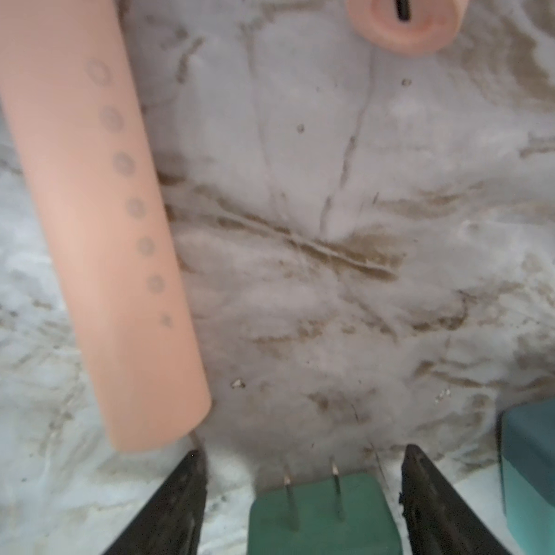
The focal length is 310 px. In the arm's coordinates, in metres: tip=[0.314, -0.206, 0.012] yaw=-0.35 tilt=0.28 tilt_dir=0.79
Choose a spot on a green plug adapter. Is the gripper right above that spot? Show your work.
Green plug adapter: at (322, 519)
Going straight down, the gripper lands at: (299, 460)
Offset right in the image ≈ 0.005 m
Offset up in the image ≈ -0.007 m
Image right, in the arm's axes = (cos(yaw), sin(yaw)) = (cos(-0.35), sin(-0.35)) = (0.939, -0.343)
Image up, in the arm's axes = (-sin(yaw), cos(yaw)) = (0.343, 0.939)
Move = offset right × image right + offset up × image up = 0.005 × (0.939, -0.343) + (-0.007) × (0.343, 0.939) = (0.002, -0.008) m
New position = tip + move = (0.314, -0.206) + (0.002, -0.008) = (0.316, -0.214) m
Length of the move = √(0.002² + (-0.008)²) = 0.008 m
Lined up (within 0.02 m)? 0.008 < 0.02, so yes
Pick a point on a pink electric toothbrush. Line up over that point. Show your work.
Pink electric toothbrush: at (101, 216)
Going straight down, the gripper lands at: (299, 460)
Offset right in the image ≈ -0.039 m
Offset up in the image ≈ 0.070 m
Image right, in the arm's axes = (cos(yaw), sin(yaw)) = (cos(-0.35), sin(-0.35)) = (0.939, -0.343)
Image up, in the arm's axes = (-sin(yaw), cos(yaw)) = (0.343, 0.939)
Move = offset right × image right + offset up × image up = -0.039 × (0.939, -0.343) + 0.070 × (0.343, 0.939) = (-0.013, 0.079) m
New position = tip + move = (0.314, -0.206) + (-0.013, 0.079) = (0.301, -0.127) m
Length of the move = √((-0.013)² + 0.079²) = 0.080 m
Lined up before the move (within 0.02 m)? 0.080 ≥ 0.02, so no
